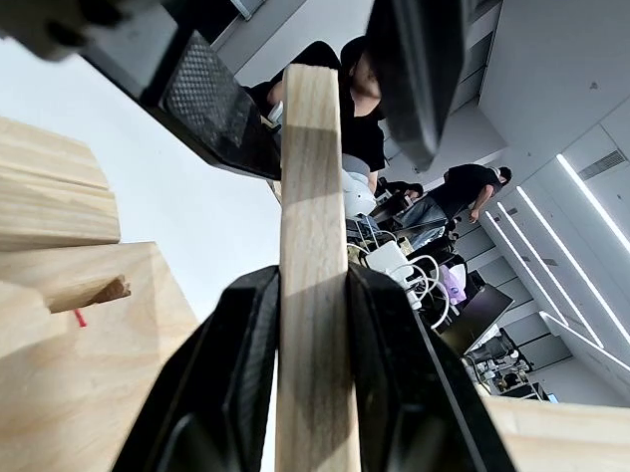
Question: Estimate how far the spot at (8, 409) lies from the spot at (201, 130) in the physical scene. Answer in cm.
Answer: About 11.1 cm.

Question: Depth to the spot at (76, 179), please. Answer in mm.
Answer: About 172 mm.

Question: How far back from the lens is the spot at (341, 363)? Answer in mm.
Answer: About 78 mm.

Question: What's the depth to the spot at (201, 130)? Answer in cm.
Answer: About 9.4 cm.

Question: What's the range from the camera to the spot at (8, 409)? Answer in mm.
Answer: About 93 mm.

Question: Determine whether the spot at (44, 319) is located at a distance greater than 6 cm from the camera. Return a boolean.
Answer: True

